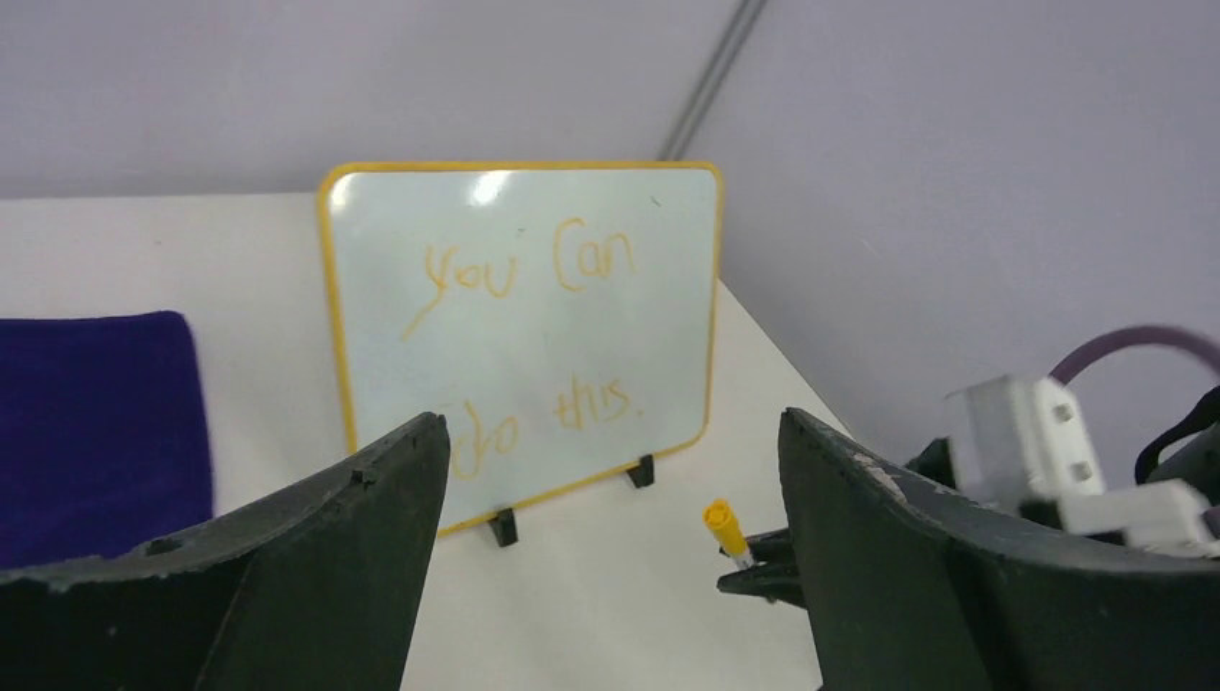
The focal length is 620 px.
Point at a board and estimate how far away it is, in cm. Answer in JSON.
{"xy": [522, 272], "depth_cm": 46.7}
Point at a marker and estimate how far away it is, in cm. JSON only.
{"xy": [718, 514], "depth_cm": 26.4}
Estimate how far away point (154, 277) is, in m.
0.55
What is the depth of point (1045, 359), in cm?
68.9
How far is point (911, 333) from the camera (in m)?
0.80
